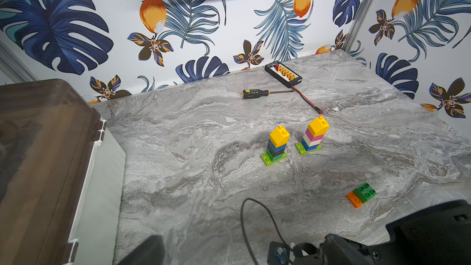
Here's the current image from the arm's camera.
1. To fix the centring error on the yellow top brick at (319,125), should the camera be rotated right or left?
Right.
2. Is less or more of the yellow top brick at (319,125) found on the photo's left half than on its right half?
Less.
